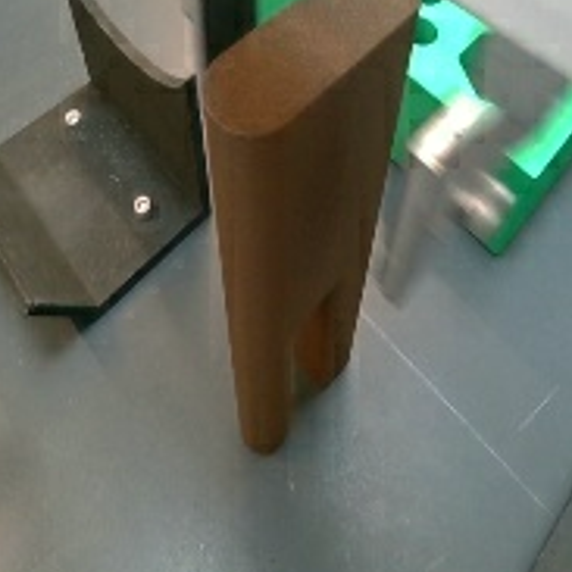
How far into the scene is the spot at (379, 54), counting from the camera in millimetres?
121 mm.
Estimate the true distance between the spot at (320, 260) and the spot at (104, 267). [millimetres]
152 mm.
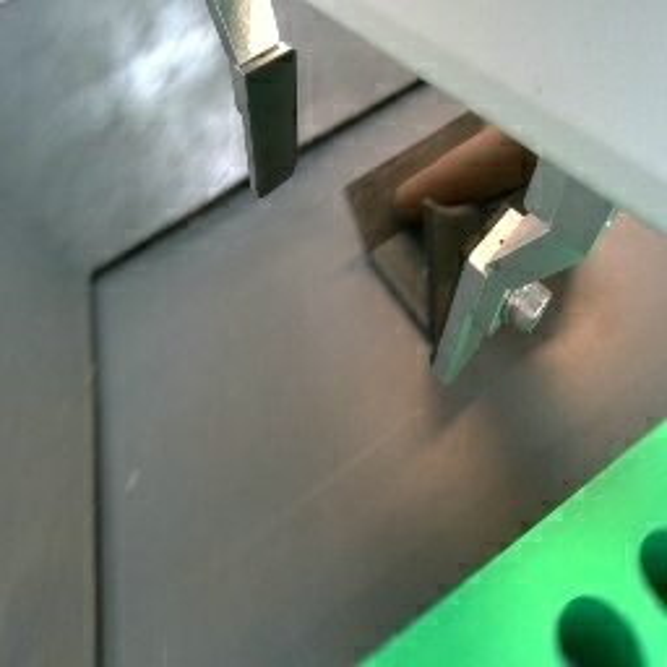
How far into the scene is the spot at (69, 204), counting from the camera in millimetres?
360 mm.
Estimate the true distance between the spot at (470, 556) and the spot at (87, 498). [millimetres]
205 mm.
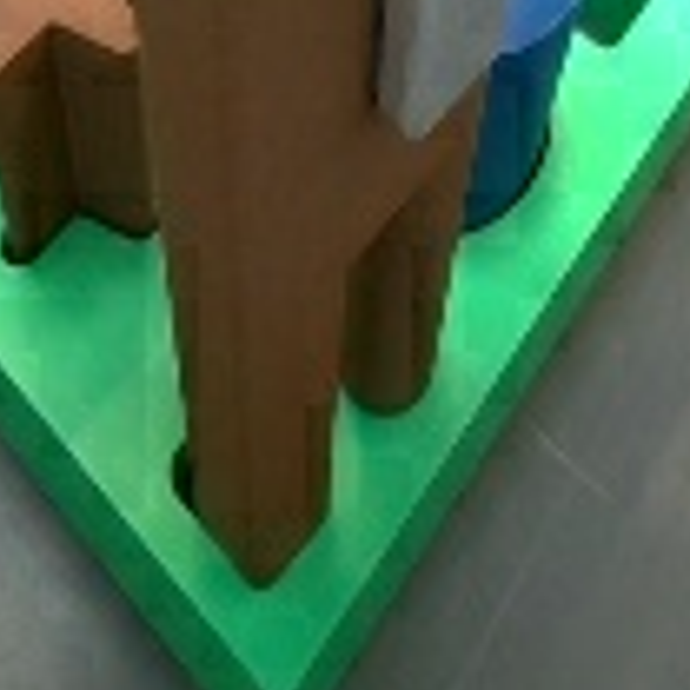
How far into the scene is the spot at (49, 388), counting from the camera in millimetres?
236 mm.
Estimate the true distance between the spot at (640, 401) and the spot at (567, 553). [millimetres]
43 mm.
